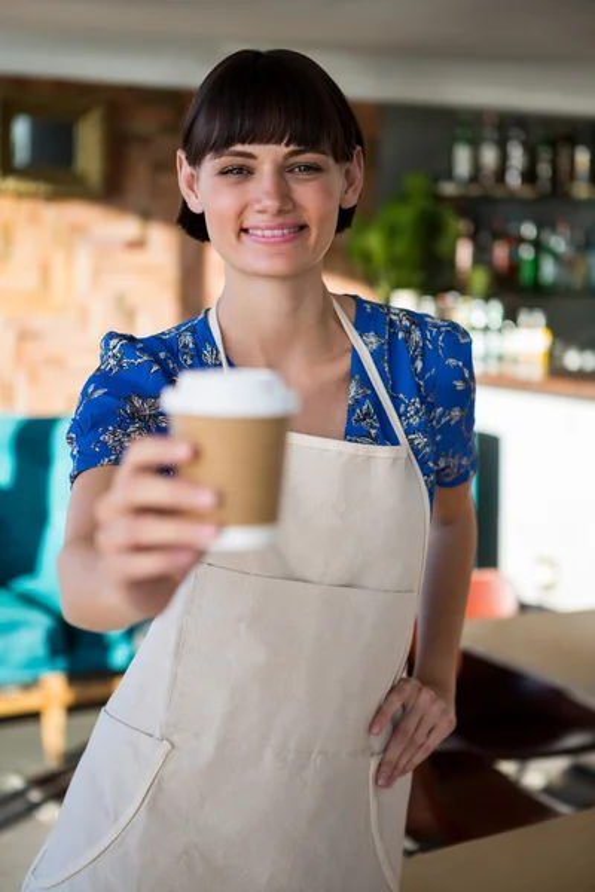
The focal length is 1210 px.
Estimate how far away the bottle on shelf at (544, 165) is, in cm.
784.0
